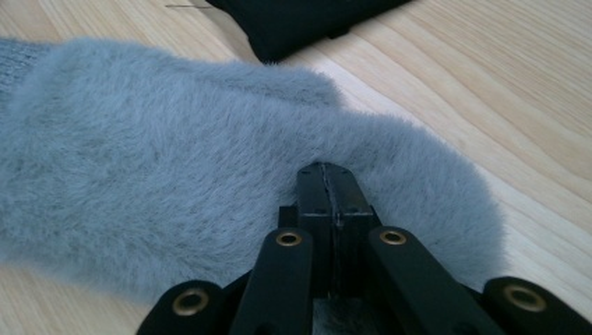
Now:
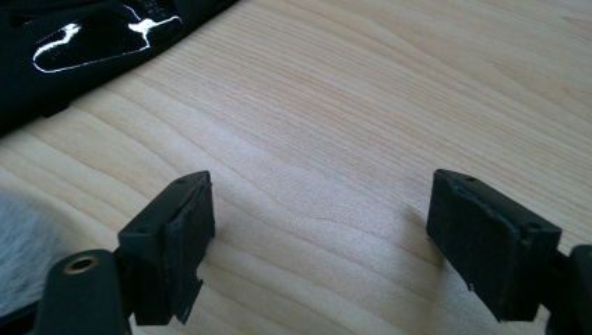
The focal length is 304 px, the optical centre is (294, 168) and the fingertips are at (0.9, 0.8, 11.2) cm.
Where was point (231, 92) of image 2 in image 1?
[500, 46]
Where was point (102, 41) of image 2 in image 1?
out of view
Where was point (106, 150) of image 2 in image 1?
[389, 79]
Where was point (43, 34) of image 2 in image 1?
out of view
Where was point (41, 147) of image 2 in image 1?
[332, 65]
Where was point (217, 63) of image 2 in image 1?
[483, 13]
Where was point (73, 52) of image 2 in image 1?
out of view
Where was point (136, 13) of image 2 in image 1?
out of view
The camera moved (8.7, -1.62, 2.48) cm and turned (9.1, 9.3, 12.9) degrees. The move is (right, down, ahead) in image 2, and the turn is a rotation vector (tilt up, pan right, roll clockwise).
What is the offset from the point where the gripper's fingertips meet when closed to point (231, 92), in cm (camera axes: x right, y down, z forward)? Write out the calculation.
Match in image 1: (500, 46)
Lens distortion: small
With the camera's turn undone = (500, 46) rotated by (-9.1, -9.3, -12.9) degrees = (404, 75)
Parallax in x = 404 - 231 = 173 px
Pixels from centre = 404 - 294 = 110 px
Depth = (focal length * move right - pixels from centre * move ahead) / parallax = (304 * 8.7 - 110 * 2.48) / 173 = (2644.8 - 272.8) / 173 = 2372 / 173 = 13.7 cm
Right of the camera = (x - centre x) * depth / focal length = (231 - 294) * 13.7 / 304 = -2.8 cm
Down from the camera = (y - centre y) * depth / focal length = (92 - 168) * 13.7 / 304 = -3.4 cm
From the fingertips = (right, down, depth) - fingertips = (-2.8, -3.4, 13.7) - (0.9, 0.8, 11.2) = (-3.7, -4.2, 2.5) cm
If I closed now, would that point be between the fingertips? no
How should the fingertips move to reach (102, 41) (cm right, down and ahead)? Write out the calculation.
Match in image 1: out of view, so can't triangulate
Estimated depth ~ 13.6 cm
Right of the camera ~ -8.7 cm
Down from the camera ~ -5.8 cm
From the fingertips = (right, down, depth) - fingertips = (-8.7, -5.8, 13.6) - (0.9, 0.8, 11.2) = (-9.6, -6.6, 2.4) cm
If I closed now, would that point be between the fingertips? no
